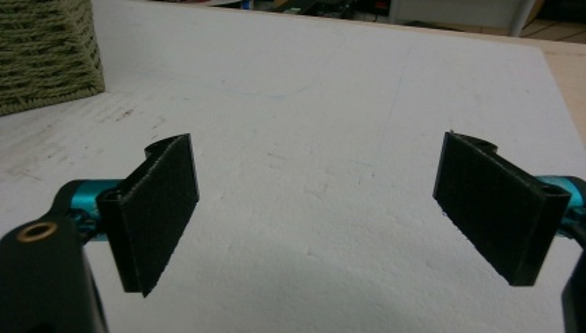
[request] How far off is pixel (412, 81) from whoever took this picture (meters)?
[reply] Approximately 0.263 meters.
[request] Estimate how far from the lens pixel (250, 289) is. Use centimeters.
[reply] Looks like 12.8 centimeters.
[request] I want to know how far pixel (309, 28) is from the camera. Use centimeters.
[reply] Maybe 36.4 centimeters.
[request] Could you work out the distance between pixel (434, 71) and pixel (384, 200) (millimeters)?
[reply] Around 174 millimeters.
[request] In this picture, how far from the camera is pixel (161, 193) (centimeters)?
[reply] Close to 8.0 centimeters.
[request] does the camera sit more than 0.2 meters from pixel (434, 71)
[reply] Yes
